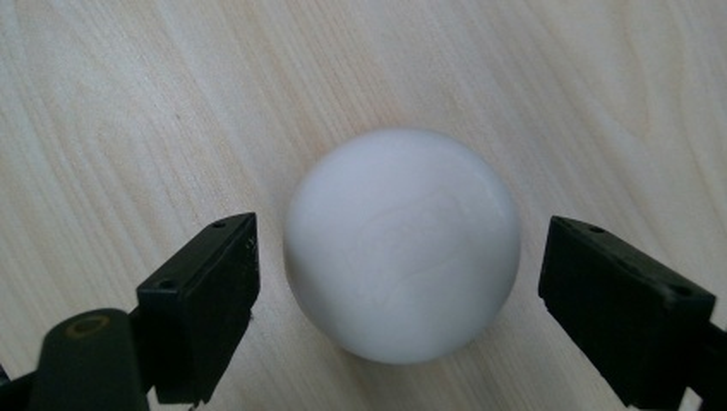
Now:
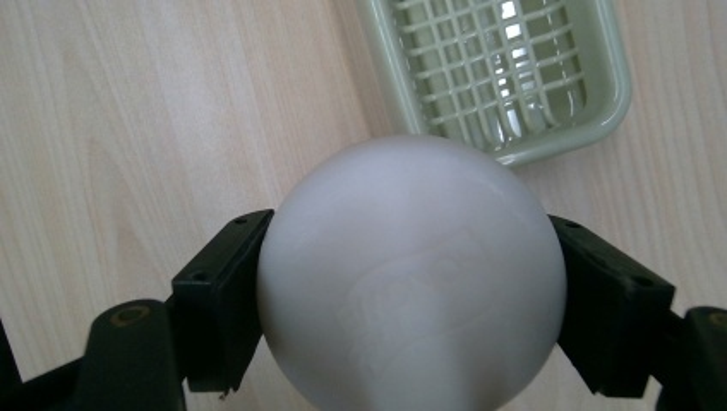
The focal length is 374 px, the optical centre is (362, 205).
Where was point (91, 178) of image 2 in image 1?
out of view
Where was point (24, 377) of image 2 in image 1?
out of view
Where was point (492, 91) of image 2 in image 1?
out of view
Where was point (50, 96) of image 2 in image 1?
out of view
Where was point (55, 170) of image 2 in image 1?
out of view
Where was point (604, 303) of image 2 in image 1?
on the gripper
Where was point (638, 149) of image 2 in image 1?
out of view
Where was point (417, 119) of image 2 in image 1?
out of view
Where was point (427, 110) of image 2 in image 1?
out of view
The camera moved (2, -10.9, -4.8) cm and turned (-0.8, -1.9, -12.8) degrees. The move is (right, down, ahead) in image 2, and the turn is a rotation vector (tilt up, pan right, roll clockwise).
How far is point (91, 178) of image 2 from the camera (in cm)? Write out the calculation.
Same point in image 1: out of view, so can't triangulate
Depth: about 17.3 cm
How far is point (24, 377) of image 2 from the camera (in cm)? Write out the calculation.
Same point in image 1: out of view, so can't triangulate
Depth: about 17.9 cm
